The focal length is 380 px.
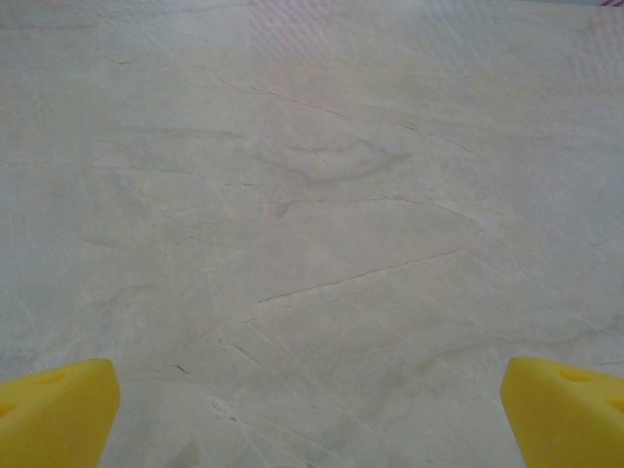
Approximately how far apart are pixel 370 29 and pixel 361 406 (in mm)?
297

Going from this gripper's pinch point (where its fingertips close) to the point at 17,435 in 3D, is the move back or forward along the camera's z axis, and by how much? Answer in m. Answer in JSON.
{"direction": "back", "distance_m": 0.029}

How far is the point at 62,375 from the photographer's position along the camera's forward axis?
81 mm

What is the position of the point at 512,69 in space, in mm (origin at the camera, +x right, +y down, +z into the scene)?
(159, -128, 292)

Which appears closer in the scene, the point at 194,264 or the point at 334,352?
the point at 334,352

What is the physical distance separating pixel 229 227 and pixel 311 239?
0.133ft

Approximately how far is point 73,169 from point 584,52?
390mm

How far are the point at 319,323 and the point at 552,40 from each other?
1.091 feet

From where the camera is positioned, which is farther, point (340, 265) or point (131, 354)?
point (340, 265)

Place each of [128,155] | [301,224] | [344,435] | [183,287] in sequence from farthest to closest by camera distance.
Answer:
[128,155] → [301,224] → [183,287] → [344,435]

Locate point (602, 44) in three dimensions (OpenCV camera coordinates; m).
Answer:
(0.252, -0.163, 0.324)

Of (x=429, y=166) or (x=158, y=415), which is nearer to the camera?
(x=158, y=415)

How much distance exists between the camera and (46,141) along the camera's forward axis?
21.9 cm

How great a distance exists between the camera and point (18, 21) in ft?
0.986

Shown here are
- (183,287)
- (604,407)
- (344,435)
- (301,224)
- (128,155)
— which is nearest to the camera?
(604,407)

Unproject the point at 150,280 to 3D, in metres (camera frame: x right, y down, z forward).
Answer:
(-0.069, 0.020, 0.168)

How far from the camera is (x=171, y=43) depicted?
0.292 meters

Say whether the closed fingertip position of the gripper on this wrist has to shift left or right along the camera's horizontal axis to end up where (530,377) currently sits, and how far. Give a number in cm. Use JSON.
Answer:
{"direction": "right", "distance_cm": 4.9}

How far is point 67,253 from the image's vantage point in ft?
0.573

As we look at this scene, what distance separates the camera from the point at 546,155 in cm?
23.2

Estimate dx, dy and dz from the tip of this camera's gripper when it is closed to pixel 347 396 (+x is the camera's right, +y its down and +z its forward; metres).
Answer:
(0.015, 0.025, 0.050)

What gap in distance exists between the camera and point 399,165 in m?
0.221

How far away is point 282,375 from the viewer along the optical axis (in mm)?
146

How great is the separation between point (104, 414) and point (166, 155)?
6.18 inches

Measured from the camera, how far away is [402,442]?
0.440 feet

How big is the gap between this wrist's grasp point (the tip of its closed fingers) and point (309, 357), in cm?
6.0

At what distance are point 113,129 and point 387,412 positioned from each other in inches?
8.41
